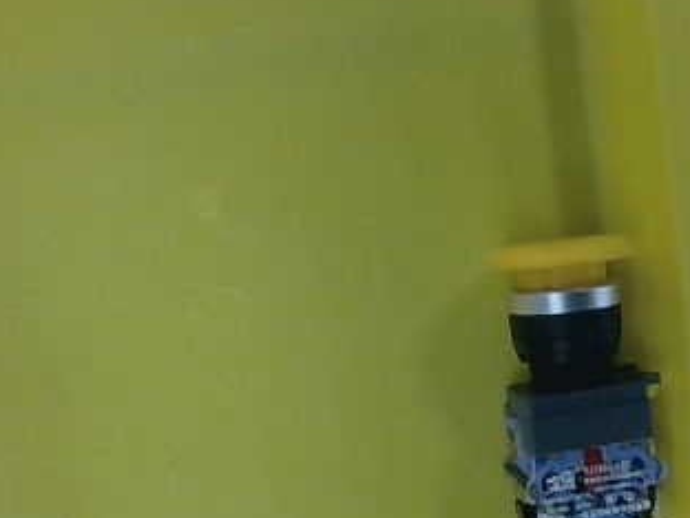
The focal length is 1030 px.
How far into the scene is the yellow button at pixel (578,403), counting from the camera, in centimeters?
25.2 cm.
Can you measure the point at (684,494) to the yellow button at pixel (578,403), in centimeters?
My estimate is 4.0 cm.
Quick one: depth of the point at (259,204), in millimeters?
Close to 279 mm.
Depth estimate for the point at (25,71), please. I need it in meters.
Roughly 0.278 m.
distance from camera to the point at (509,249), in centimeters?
Roughly 26.7 cm from the viewpoint.
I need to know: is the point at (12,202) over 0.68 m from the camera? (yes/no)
No
